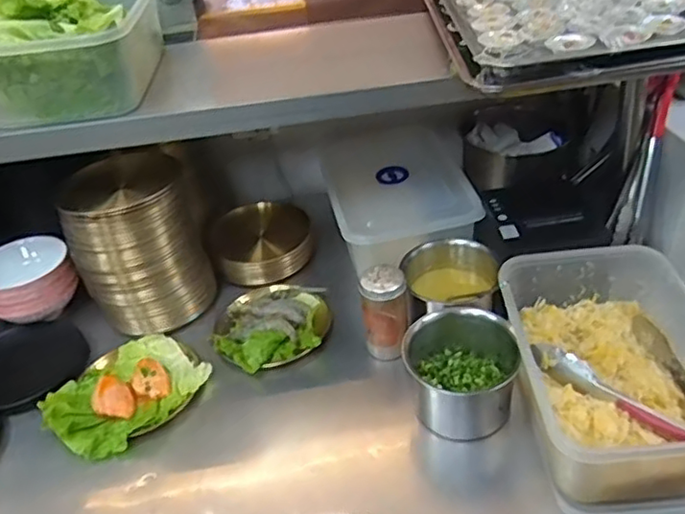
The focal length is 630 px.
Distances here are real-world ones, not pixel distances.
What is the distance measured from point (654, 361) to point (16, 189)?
898mm

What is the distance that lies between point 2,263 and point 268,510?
1.915 ft

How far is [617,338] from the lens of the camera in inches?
31.24

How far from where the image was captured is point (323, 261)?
1.083 metres

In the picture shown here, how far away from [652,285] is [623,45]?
30.9 centimetres

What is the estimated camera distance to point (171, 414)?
31.97 inches

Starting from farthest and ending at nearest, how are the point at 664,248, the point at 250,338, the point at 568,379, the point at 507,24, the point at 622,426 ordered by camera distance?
1. the point at 664,248
2. the point at 250,338
3. the point at 507,24
4. the point at 568,379
5. the point at 622,426

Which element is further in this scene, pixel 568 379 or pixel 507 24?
pixel 507 24

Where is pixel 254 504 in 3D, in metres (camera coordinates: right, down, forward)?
(-0.097, 0.277, 0.710)

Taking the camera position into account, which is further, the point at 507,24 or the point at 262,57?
the point at 262,57

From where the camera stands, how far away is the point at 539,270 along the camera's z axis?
81.5cm

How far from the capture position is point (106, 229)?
2.873 ft

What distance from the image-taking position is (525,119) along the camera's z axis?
1134mm

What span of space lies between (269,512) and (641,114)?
2.470 ft

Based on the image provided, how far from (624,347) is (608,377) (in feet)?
0.244

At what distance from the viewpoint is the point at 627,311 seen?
0.797 meters

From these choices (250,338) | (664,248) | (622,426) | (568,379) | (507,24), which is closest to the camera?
(622,426)

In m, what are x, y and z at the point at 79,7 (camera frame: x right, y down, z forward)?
(-0.330, -0.315, 0.812)

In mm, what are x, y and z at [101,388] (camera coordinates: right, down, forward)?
(-316, 174, 849)

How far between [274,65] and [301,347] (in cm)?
51.1

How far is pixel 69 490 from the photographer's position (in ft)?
2.531

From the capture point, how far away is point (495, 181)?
107.3cm

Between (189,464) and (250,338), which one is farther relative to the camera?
(250,338)
